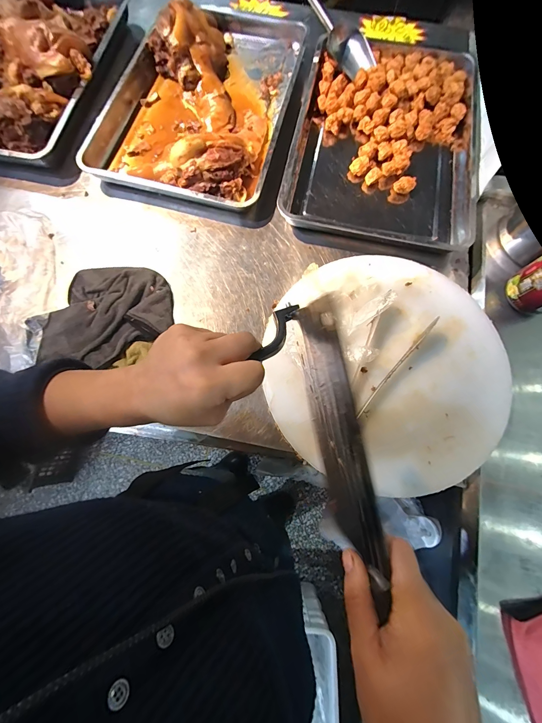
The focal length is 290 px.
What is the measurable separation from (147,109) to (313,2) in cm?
47.1

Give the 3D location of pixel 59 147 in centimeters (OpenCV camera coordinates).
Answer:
(-45.9, -46.3, 62.3)

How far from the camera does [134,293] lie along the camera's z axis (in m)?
0.550

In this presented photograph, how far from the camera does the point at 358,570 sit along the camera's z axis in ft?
0.617

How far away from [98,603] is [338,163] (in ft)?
2.751

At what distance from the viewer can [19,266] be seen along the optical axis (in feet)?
1.798

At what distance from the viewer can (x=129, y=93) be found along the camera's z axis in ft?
2.291

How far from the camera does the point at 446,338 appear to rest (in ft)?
1.708

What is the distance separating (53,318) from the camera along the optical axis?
1.780 feet

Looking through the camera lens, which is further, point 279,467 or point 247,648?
point 279,467

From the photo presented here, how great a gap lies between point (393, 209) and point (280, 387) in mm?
471

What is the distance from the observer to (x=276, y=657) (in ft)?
0.806

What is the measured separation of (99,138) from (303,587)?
1.499 m

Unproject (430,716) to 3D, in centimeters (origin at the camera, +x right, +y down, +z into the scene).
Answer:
(7.8, 17.4, 14.1)

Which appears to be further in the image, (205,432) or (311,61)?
(311,61)

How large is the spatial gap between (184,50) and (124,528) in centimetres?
95.6

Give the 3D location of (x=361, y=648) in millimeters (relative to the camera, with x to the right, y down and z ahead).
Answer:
(52, 166, 167)

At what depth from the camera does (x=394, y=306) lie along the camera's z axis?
0.548 meters

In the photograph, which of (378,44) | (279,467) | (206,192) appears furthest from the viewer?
(378,44)

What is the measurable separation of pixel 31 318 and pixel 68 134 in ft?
1.423

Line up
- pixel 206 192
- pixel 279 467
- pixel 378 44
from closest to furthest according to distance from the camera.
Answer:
1. pixel 206 192
2. pixel 279 467
3. pixel 378 44

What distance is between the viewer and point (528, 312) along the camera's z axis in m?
0.561
